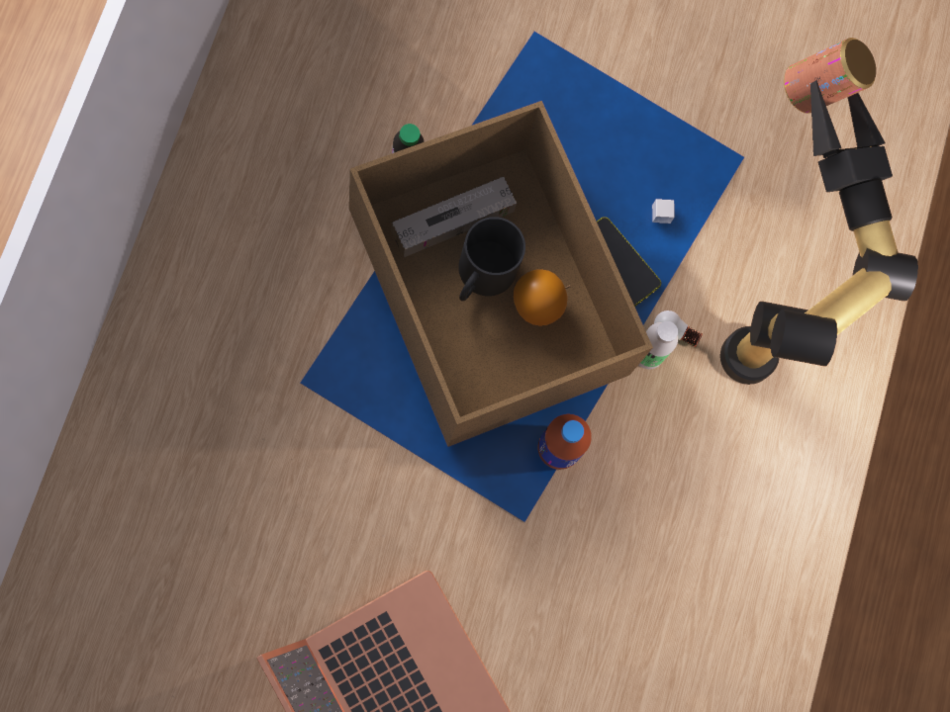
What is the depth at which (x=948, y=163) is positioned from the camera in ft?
10.780

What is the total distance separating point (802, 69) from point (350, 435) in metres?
0.834

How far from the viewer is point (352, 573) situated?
214.9cm

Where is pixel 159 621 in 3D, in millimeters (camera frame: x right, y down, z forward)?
(-447, 377, 2107)

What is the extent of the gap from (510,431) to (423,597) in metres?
0.279

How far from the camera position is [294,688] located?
1.961 m

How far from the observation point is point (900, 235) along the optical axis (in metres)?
2.356

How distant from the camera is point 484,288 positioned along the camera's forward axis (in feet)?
7.302

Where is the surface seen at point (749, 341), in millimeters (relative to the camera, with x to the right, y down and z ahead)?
(403, -21, 2178)

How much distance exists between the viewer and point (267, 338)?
222.1 centimetres

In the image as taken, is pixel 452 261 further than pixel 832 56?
Yes

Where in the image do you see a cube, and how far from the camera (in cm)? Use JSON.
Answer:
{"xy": [663, 211], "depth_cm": 229.6}

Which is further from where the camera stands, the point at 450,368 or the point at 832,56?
the point at 450,368

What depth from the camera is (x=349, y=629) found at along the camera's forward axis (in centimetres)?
211.7

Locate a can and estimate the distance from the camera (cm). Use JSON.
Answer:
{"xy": [831, 74], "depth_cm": 204.1}

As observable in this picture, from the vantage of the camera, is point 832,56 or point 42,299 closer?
point 42,299

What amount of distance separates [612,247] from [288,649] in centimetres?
78.3

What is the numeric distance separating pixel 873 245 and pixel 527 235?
52.9 cm

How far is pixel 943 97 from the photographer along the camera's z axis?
2.423 metres
